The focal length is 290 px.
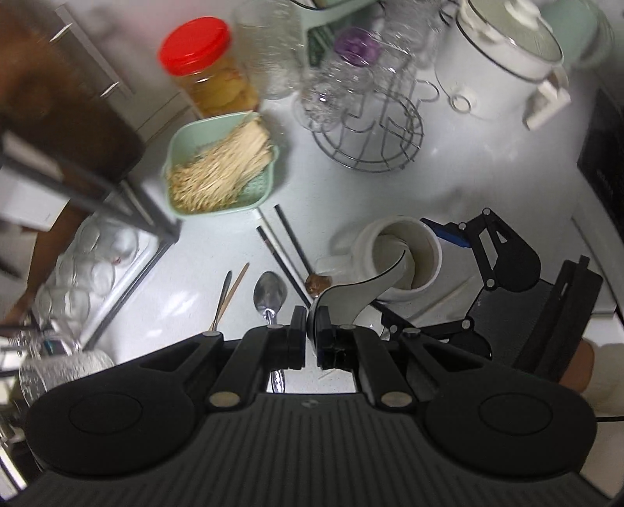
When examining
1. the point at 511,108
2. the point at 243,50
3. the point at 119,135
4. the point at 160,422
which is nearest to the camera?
the point at 160,422

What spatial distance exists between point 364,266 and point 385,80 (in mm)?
267

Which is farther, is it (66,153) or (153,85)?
(153,85)

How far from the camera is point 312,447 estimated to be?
45 mm

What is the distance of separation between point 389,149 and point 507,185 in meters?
0.199

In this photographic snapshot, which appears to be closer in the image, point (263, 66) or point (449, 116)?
point (263, 66)

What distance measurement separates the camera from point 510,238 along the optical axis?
0.209 meters

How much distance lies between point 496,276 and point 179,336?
37.3 centimetres

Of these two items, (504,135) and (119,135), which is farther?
(504,135)

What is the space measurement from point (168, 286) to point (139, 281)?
0.171ft

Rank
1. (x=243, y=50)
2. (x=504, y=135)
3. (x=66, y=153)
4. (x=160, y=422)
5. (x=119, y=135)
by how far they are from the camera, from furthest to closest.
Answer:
(x=504, y=135), (x=243, y=50), (x=119, y=135), (x=66, y=153), (x=160, y=422)

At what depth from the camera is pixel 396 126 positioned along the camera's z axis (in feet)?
1.297

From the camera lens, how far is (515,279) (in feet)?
0.630

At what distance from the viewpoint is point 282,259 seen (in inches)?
14.37

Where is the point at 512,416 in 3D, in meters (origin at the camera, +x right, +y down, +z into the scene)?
(0.044, 0.038, 0.045)

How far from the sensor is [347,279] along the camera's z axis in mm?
358

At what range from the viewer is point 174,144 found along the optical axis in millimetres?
337

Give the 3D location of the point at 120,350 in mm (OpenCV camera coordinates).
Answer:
(-286, 157, 352)

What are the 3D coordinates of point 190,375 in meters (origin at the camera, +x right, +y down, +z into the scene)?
(-0.031, 0.033, 0.066)

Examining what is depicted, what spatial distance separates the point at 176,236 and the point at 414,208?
0.326m

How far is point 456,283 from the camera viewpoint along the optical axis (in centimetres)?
35.3

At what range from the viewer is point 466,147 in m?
0.389

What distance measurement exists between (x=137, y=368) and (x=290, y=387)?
12.29 inches
